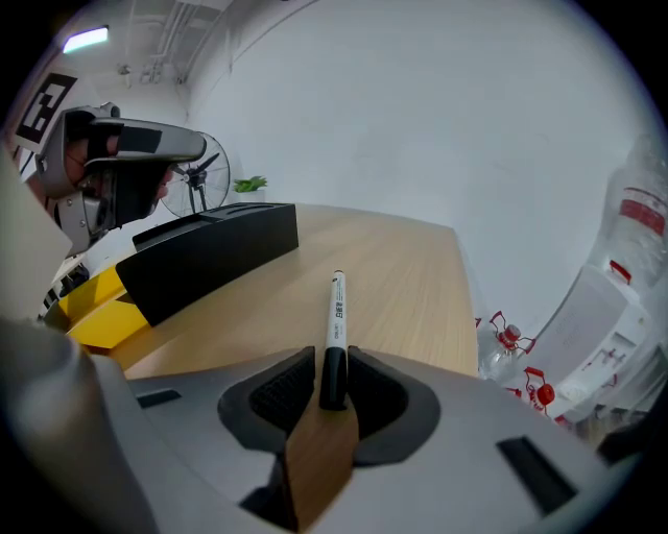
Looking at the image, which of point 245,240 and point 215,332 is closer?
point 215,332

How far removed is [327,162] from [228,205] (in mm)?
542

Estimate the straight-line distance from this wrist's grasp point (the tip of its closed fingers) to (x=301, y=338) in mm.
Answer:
28

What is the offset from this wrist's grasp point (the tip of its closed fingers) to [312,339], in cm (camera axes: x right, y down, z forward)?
(-1.0, 0.6, 1.8)

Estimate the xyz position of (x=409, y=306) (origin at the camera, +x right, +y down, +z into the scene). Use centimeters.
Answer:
(8.2, 4.0, 15.9)

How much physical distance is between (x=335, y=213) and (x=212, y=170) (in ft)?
3.954

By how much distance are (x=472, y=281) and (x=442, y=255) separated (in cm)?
42.4

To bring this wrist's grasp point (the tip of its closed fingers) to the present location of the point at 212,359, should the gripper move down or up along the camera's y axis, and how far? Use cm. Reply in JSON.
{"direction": "down", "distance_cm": 1.9}

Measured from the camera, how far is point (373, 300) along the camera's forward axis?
16.7cm

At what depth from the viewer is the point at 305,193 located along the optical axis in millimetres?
804

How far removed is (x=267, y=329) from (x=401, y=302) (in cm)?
13.8

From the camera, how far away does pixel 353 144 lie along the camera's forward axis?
21.80 inches

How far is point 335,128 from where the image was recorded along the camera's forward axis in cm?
55.5

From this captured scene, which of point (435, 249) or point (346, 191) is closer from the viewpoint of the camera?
point (435, 249)

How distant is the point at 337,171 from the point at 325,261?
0.595 m

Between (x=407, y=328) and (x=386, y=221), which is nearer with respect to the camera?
(x=407, y=328)

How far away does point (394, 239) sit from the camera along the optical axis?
0.339 metres

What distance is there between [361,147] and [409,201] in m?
0.295

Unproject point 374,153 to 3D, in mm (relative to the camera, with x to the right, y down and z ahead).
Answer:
(160, -455, 530)

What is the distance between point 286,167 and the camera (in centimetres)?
79.3

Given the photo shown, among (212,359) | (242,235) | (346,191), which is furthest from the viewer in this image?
(346,191)

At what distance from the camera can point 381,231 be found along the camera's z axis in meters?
0.393

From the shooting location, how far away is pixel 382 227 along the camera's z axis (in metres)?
0.420

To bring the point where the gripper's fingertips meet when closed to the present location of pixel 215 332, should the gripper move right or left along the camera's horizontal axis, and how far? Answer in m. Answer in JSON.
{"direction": "left", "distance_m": 0.102}

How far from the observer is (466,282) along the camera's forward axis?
7.78 inches

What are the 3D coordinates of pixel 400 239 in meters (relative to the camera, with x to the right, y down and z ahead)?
(0.152, -0.068, 0.340)

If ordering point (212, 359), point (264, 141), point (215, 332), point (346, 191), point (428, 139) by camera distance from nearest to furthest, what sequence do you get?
point (212, 359), point (215, 332), point (428, 139), point (346, 191), point (264, 141)
